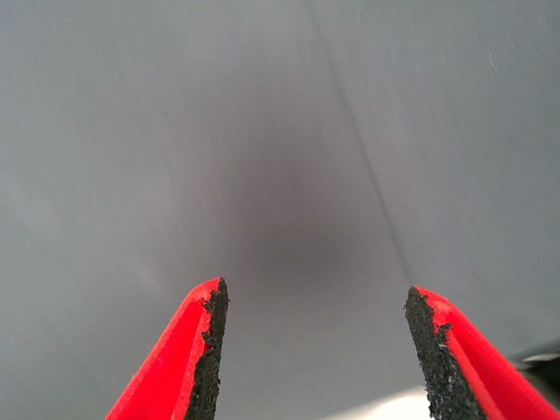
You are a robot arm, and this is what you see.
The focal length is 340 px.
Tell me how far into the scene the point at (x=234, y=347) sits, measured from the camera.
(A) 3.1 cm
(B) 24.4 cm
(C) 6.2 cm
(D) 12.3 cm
B
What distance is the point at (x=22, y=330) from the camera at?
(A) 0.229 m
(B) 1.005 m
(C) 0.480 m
A
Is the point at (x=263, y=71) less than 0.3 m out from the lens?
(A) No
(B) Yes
B
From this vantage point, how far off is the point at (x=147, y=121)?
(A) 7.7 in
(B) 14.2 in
A
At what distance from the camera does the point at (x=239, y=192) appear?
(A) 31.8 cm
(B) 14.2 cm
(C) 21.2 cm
C
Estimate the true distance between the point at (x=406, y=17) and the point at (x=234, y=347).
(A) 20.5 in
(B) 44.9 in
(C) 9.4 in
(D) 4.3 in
C
